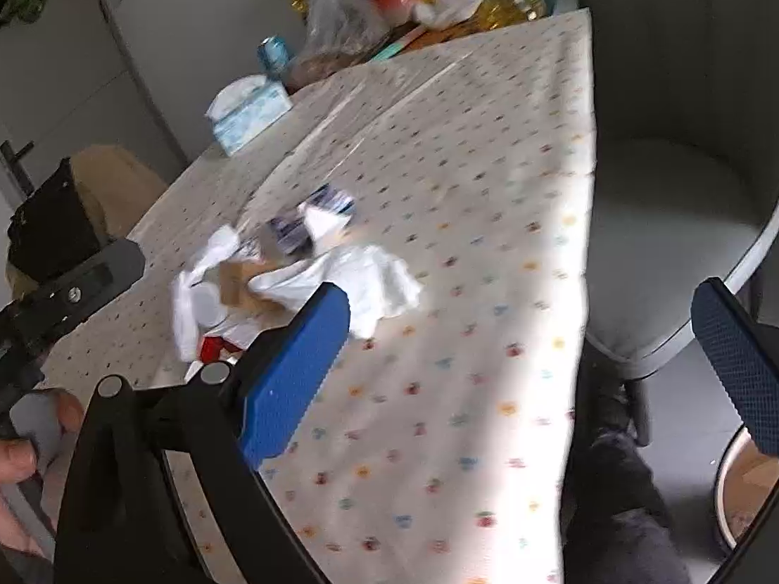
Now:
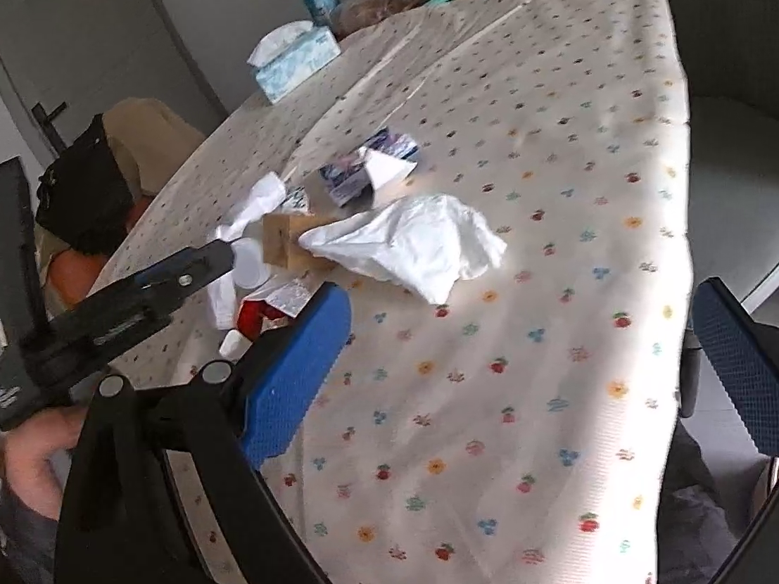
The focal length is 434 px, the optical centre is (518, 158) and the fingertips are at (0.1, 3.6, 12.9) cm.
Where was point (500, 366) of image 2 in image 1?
[414, 389]
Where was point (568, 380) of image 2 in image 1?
[468, 400]
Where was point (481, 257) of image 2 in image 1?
[399, 298]
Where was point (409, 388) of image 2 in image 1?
[342, 408]
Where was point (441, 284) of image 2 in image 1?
[367, 321]
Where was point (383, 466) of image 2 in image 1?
[321, 474]
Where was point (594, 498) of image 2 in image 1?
[490, 498]
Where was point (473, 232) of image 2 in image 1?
[393, 277]
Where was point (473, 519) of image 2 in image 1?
[392, 515]
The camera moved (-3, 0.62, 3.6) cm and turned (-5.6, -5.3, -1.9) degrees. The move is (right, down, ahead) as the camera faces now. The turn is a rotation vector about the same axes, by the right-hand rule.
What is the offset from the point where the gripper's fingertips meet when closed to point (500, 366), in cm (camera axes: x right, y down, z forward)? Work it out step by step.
In image 1: (414, 389)
Lens distortion: too large to triangulate
Depth by eye ≈ 17.3 cm
Right of the camera ≈ -0.8 cm
Down from the camera ≈ 9.0 cm
Offset = (right, down, depth) - fingertips = (-0.8, 9.0, 17.3) - (0.1, 3.6, 12.9) = (-0.9, 5.4, 4.4) cm
Would closing now pinch that exact spot? no
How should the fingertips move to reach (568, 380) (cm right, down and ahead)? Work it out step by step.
In image 1: (468, 400)
Lens distortion: too large to triangulate
Depth by eye ≈ 15.9 cm
Right of the camera ≈ 2.0 cm
Down from the camera ≈ 9.0 cm
Offset = (right, down, depth) - fingertips = (2.0, 9.0, 15.9) - (0.1, 3.6, 12.9) = (1.9, 5.4, 3.0) cm
Would closing now pinch that exact spot? no
